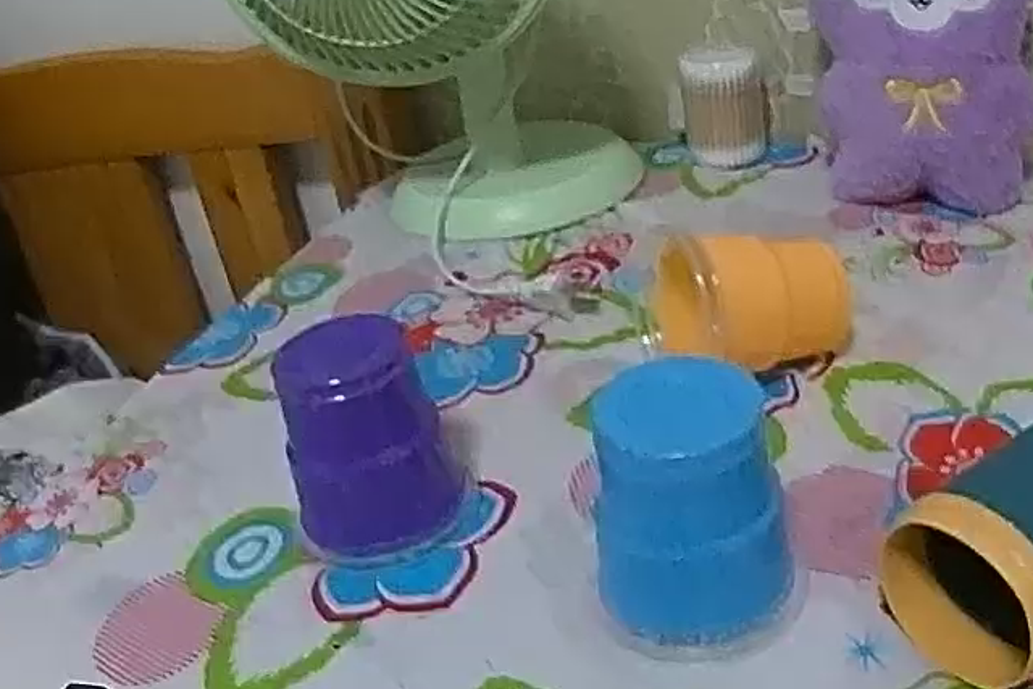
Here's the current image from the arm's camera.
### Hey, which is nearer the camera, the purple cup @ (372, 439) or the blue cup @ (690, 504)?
the blue cup

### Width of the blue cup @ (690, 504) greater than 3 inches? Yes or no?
no

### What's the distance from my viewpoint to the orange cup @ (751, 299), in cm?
around 40.1 centimetres

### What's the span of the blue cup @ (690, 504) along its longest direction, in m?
around 0.094 metres

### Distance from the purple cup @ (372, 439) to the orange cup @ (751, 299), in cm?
around 16.4 centimetres

